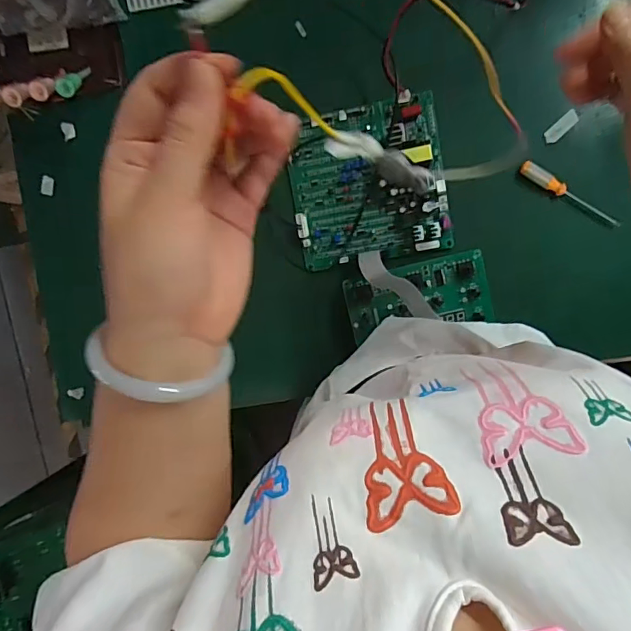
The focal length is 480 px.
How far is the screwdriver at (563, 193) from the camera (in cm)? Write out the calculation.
Opposite edges: (521, 164), (613, 228)
True span parallel to the image plane ≈ 12.6 cm
Apparent span = √((613 − 521)² + (228 − 164)²) = 112 px
Distance from the camera = focal length × true span / apparent span = 480 × 12.6 / 112 = 54.0 cm
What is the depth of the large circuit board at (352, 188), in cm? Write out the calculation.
Opposite edges: (366, 104), (393, 257)
True span parallel to the image plane ≈ 17.8 cm
Apparent span = √((393 − 366)² + (257 − 104)²) = 155 px
Distance from the camera = focal length × true span / apparent span = 480 × 17.8 / 155 = 55.1 cm
